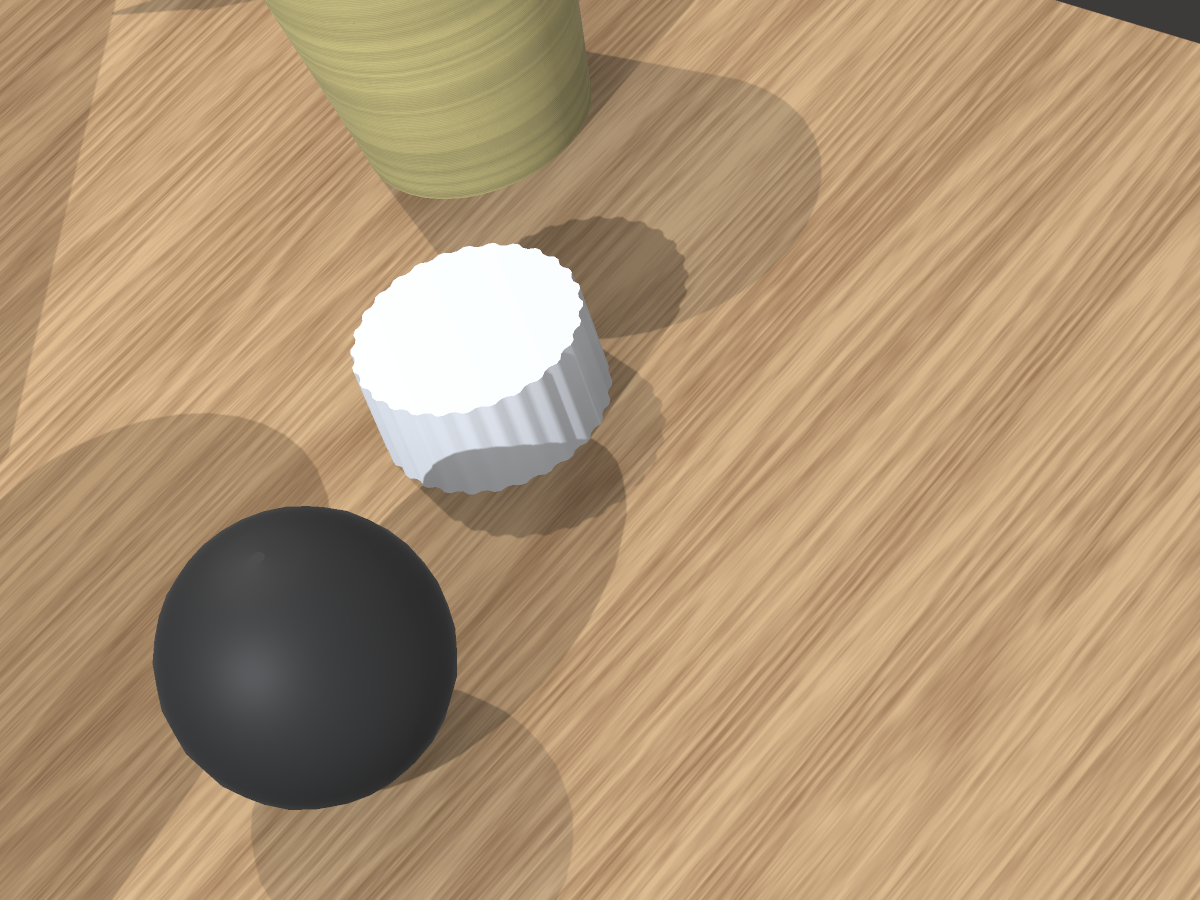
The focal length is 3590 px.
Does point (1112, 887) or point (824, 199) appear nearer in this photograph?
point (1112, 887)

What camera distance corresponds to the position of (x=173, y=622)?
657mm

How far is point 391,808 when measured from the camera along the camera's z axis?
2.227ft

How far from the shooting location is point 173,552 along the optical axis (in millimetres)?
742

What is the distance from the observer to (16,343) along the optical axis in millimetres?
801

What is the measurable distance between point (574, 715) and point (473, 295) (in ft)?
0.330

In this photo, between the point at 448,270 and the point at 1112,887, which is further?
the point at 448,270

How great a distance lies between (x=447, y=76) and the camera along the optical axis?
2.506ft

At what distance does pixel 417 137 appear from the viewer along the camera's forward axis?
78.0cm

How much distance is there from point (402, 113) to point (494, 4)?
0.115 feet

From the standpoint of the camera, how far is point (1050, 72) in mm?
774

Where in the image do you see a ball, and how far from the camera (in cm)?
(305,657), 64.3 cm

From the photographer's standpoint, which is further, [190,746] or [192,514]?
[192,514]

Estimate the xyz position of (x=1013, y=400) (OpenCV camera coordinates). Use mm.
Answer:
(82, -10, 710)

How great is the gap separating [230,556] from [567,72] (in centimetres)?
17.7

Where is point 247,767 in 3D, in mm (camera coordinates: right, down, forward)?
(-64, 58, 652)

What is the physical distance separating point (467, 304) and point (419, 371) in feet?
0.064

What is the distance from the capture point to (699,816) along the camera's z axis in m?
0.658
